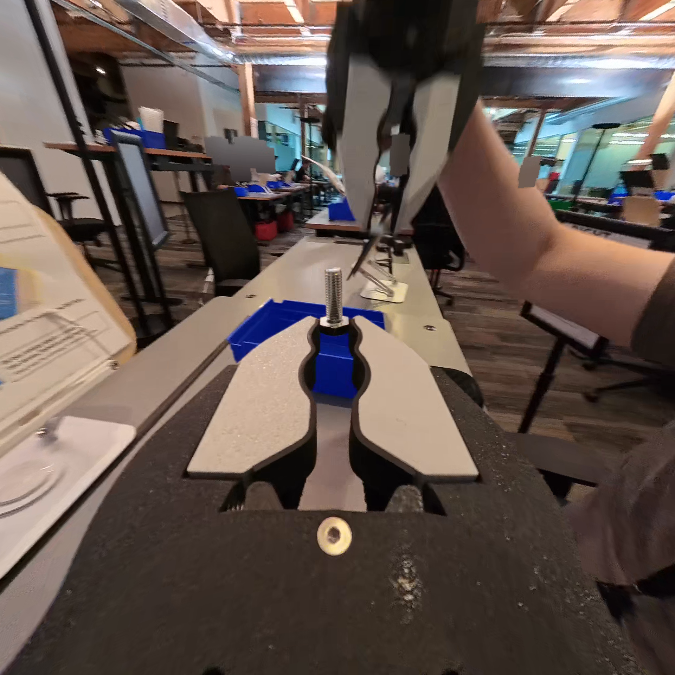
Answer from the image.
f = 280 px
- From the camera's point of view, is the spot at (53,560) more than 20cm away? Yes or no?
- yes
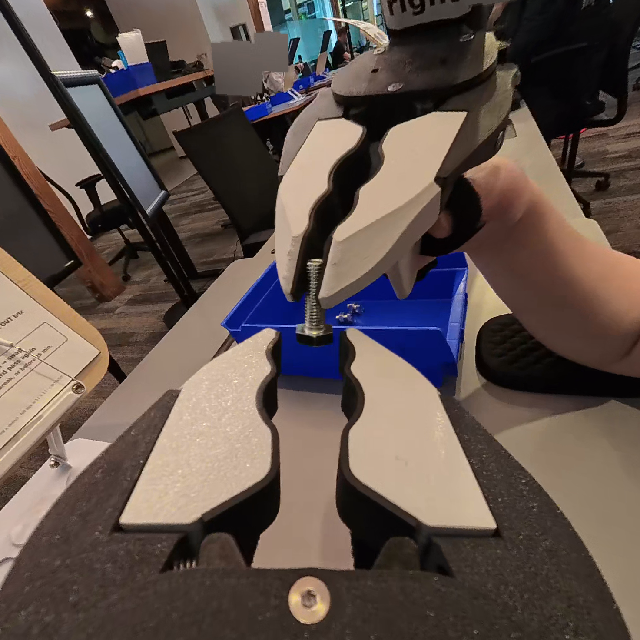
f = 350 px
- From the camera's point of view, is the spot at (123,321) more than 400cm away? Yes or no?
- no
